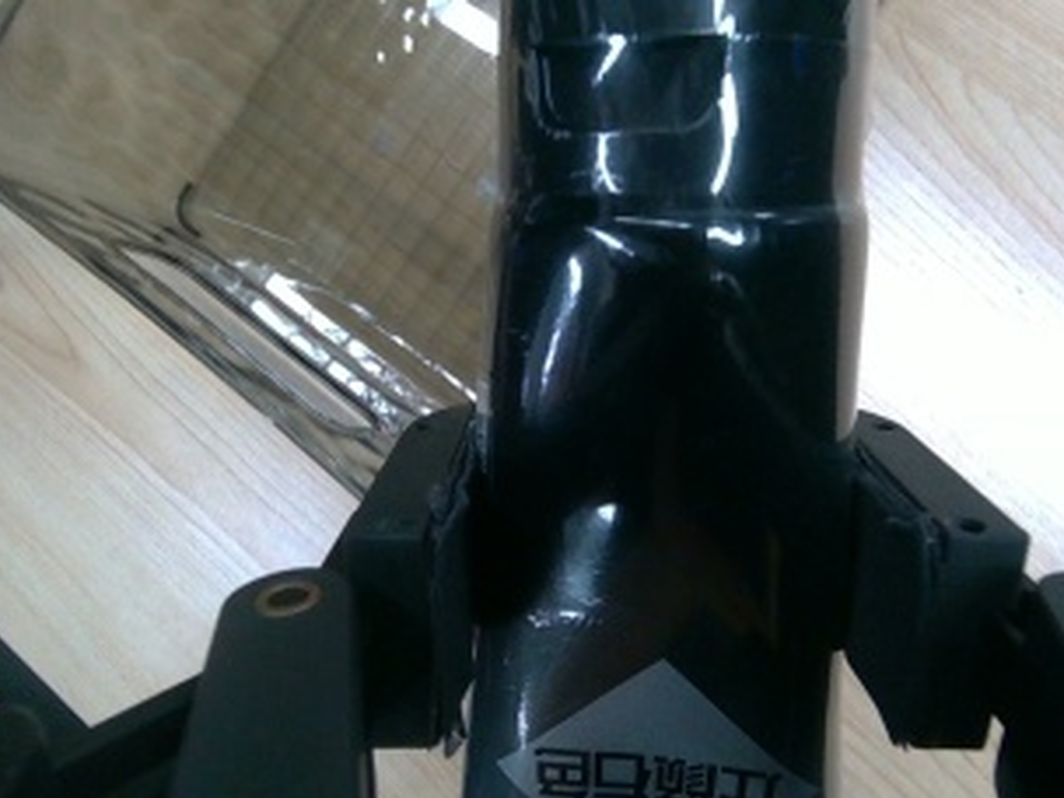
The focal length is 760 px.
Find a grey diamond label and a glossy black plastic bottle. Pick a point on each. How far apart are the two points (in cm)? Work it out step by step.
Grey diamond label: at (649, 771), depth ~ 7.8 cm
Glossy black plastic bottle: at (659, 586), depth ~ 7.6 cm
Gap in the image plane ~ 2.0 cm
Depth gap = 7.8 - 7.6 = 0.2 cm
Total distance = sqrt(gap in the image plane**2 + depth gap**2) = sqrt(2.0**2 + 0.2**2) = 2.0 cm
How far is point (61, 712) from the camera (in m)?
0.266
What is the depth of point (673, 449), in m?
0.074
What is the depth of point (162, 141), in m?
0.230
